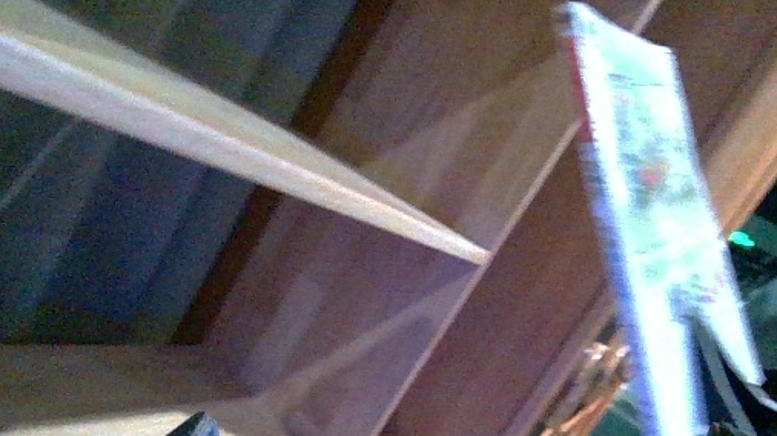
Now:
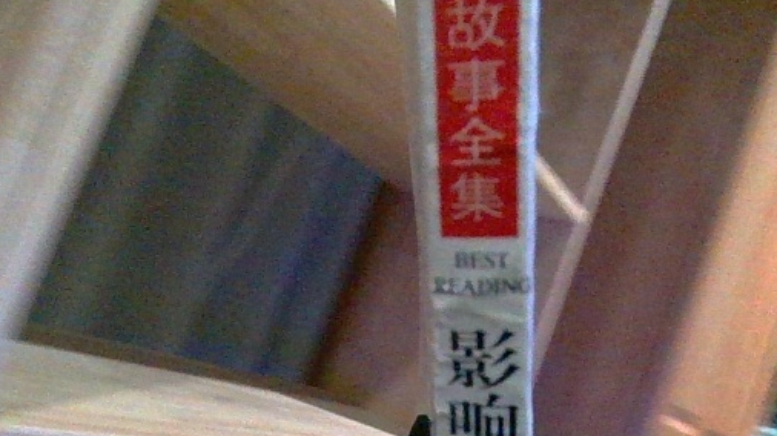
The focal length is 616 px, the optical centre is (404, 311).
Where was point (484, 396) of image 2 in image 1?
moved
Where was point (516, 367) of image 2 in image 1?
moved
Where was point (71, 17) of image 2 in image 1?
out of view
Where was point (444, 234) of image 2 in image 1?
moved
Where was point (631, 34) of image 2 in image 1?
out of view
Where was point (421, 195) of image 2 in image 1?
moved
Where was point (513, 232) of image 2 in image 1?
moved
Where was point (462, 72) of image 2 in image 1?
out of view
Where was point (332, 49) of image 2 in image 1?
out of view
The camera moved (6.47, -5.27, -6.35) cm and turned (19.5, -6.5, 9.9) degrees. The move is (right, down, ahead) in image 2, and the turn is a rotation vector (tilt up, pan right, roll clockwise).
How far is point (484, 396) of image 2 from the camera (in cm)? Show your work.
Same point in image 1: it moved, so can't triangulate
Depth by eye ≈ 6.3 cm
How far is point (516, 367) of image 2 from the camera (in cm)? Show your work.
Same point in image 1: it moved, so can't triangulate
Depth by eye ≈ 6.2 cm
